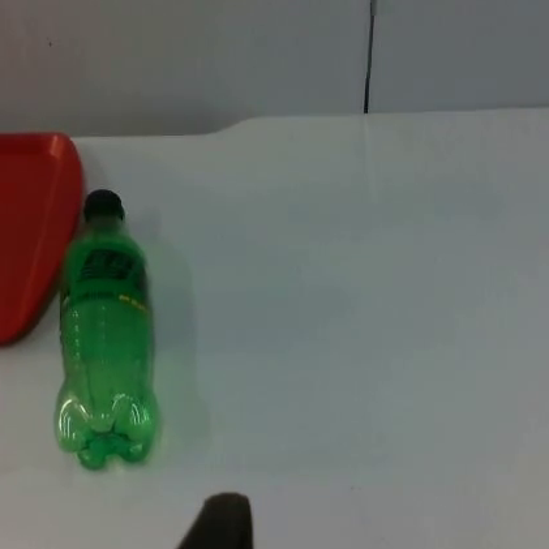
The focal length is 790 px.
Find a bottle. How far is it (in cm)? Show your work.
Position in the image: (107, 408)
Opposite edges: (60, 329), (150, 329)
Apparent size = 150 - 60 = 90 px
Real size ≈ 5.7 cm
Depth = focal length × real size / apparent size = 790 × 5.7 / 90 = 50.0 cm
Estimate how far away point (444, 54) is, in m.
0.725
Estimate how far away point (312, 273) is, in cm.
62.0
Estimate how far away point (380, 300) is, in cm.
59.7
